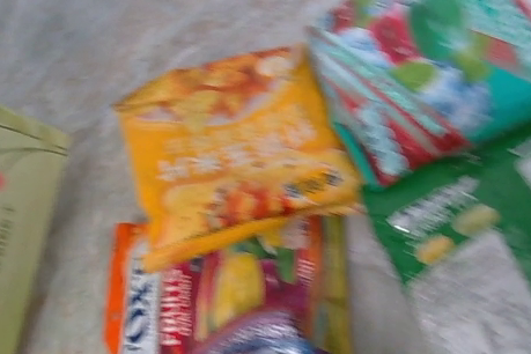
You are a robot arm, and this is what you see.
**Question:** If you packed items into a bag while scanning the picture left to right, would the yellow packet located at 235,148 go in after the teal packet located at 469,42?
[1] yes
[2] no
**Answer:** [2] no

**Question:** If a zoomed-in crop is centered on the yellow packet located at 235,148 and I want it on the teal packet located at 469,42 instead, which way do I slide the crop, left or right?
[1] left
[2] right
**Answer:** [2] right

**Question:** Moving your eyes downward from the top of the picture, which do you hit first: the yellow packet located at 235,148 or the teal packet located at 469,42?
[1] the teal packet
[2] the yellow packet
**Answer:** [1] the teal packet

